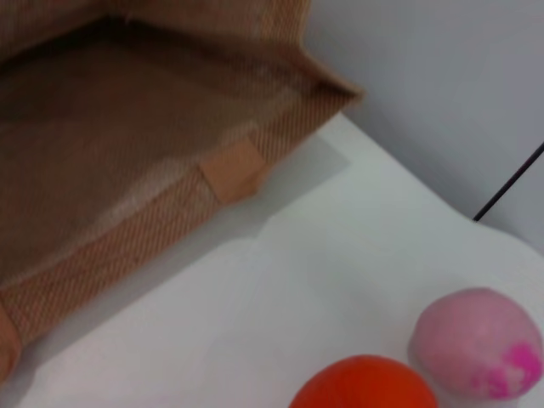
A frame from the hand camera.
Input: Estimate how far from the lens the point at <422, 116> is.
A) 23.4 centimetres B) 39.8 centimetres C) 67.8 centimetres
Output: B
Input: what depth is the point at <445, 44> at
A) 17.8 centimetres B) 71.1 centimetres C) 35.6 centimetres
Output: C
Input: In this image, which is closer: the point at <121, 354> or the point at <273, 270>?
A) the point at <121, 354> B) the point at <273, 270>
Output: A
Input: how much further is the point at <34, 129> than the point at <48, 364> from the cam
A) 14.1 centimetres B) 4.3 centimetres C) 25.5 centimetres D) 7.8 centimetres
Output: D
Input: How far does the camera sit from the point at <337, 123>?
A) 22.8 centimetres B) 13.2 centimetres C) 39.3 centimetres
Output: C
